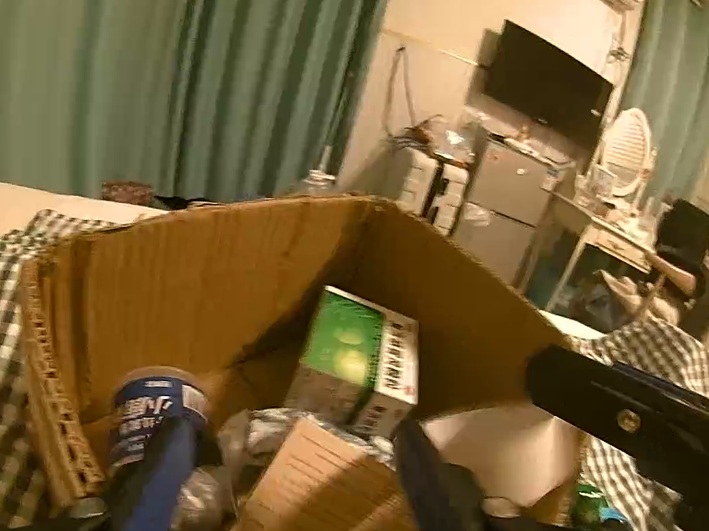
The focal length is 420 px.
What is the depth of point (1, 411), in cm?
22.0
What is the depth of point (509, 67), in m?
1.592
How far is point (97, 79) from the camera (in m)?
1.062
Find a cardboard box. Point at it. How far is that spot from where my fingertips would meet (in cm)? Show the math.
Where the fingertips would meet: pixel (291, 428), depth ≈ 13.1 cm
Cardboard box: pixel (354, 376), depth ≈ 25.9 cm
Ahead = object depth − fingertip depth = 25.9 − 13.1 = 12.8 cm
Right of the fingertips ≈ 3.9 cm
Down from the fingertips ≈ 0.1 cm
Total distance = √(ahead² + right² + down²) = √(12.8² + 3.9² + 0.1²) = 13.4 cm
